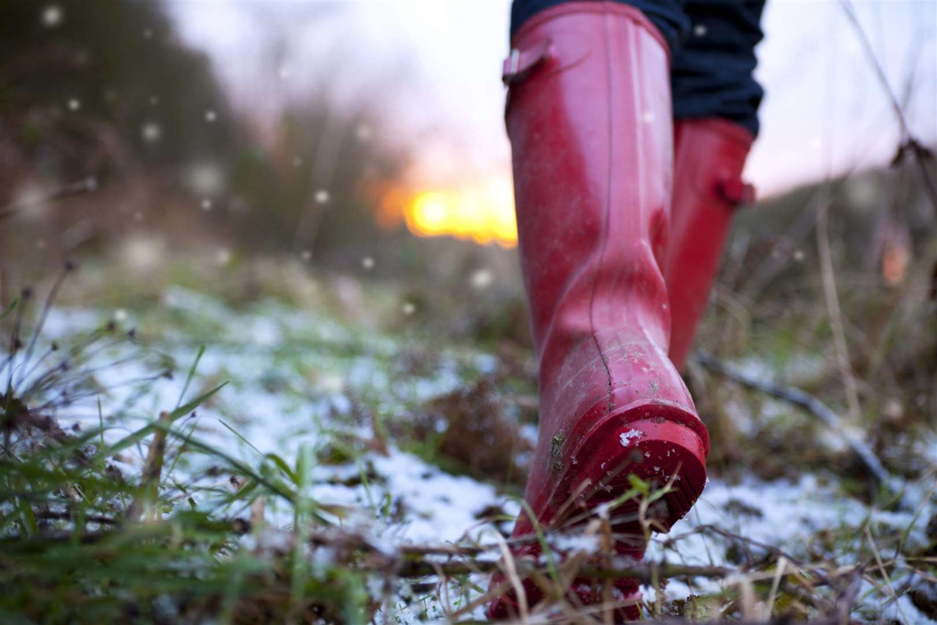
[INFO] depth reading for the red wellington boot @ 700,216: 81.2 centimeters
